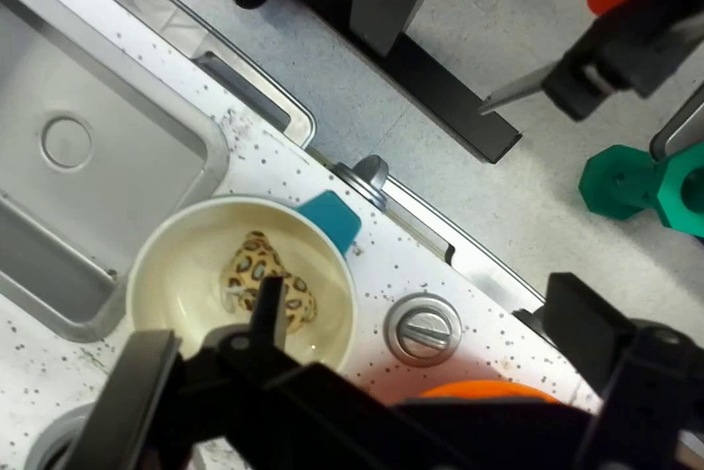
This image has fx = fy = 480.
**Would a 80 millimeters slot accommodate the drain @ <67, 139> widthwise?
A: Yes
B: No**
A

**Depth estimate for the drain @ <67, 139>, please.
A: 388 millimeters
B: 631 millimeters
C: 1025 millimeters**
A

